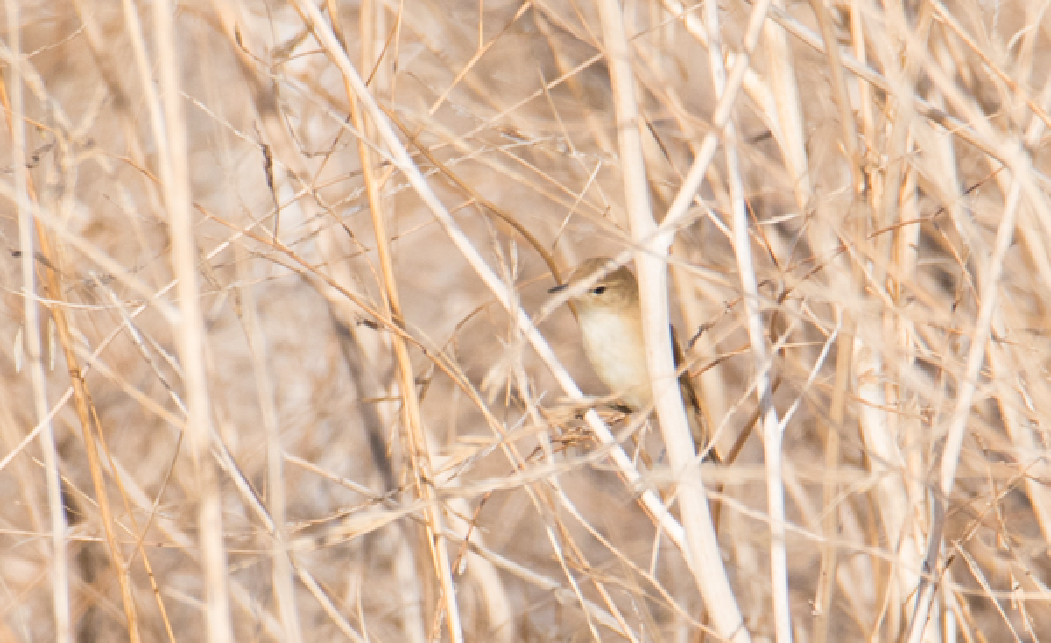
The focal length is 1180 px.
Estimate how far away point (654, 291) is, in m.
0.305
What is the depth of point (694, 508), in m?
0.306
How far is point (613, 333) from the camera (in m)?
0.500
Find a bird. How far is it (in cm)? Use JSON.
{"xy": [626, 340], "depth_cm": 49.9}
